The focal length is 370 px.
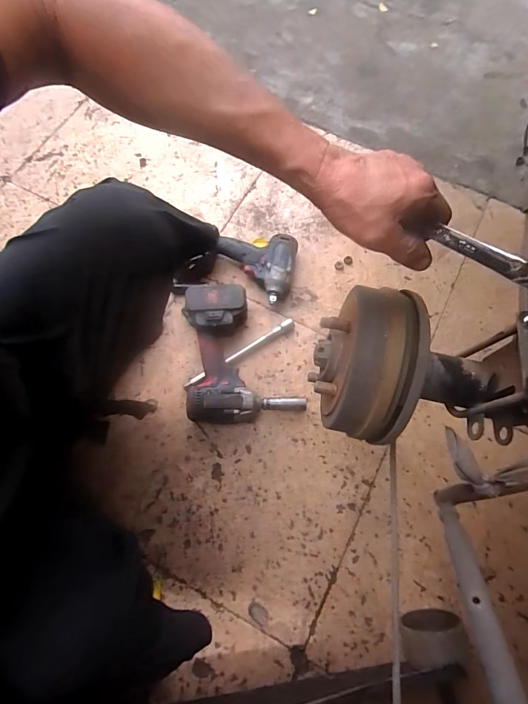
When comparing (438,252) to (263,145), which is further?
(438,252)

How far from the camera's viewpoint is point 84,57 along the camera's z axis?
23.5 centimetres

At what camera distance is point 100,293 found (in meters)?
0.383

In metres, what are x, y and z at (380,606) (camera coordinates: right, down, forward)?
(0.184, 0.400, 0.582)

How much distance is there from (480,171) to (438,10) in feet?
2.210

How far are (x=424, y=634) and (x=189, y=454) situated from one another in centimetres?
43.5

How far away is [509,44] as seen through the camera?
1092 mm

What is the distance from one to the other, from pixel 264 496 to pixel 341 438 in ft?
0.560

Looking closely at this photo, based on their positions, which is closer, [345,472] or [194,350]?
[345,472]

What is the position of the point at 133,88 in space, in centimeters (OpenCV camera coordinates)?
(-8.7, -17.6, 24.8)

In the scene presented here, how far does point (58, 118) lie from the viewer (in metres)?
0.899

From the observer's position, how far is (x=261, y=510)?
62.5cm

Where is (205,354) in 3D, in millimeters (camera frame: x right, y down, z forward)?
(-104, 4, 653)

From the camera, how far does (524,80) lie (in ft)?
3.478

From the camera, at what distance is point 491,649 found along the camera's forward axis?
344 mm

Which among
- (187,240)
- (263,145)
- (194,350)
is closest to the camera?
(263,145)

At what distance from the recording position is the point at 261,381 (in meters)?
0.698

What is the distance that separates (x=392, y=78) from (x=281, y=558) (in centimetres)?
119.7

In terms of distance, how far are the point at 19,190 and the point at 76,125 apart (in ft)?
0.727

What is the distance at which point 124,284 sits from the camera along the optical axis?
382mm

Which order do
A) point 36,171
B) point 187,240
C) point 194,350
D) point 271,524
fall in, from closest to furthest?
point 187,240, point 271,524, point 194,350, point 36,171

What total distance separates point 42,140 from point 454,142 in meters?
1.002

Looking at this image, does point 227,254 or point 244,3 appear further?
point 244,3
